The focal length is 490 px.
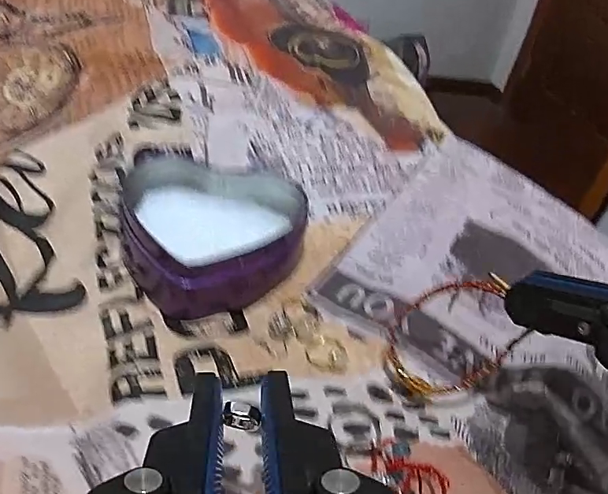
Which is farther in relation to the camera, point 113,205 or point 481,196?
point 481,196

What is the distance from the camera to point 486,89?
85.91 inches

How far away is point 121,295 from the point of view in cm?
22.1

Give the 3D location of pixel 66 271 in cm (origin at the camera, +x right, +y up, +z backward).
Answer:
(-12.4, -1.2, -23.2)

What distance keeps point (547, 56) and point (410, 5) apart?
0.677 metres

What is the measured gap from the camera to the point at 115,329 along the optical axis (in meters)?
0.204

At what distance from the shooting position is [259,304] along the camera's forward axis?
0.787 ft

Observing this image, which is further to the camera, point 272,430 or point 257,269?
point 257,269

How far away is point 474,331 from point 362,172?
153 mm

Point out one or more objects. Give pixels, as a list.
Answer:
- small silver ring [242,414]
- purple heart-shaped tin [214,250]

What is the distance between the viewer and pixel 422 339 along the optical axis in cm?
23.3

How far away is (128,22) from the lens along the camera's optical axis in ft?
1.745

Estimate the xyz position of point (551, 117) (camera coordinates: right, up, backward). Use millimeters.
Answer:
(1104, 572, -1886)

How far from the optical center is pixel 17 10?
47.5cm

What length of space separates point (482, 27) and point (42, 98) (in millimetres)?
2013

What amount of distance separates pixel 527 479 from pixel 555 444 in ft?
0.066

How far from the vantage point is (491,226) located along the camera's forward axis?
1.060 feet

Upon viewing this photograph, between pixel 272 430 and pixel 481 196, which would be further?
pixel 481 196
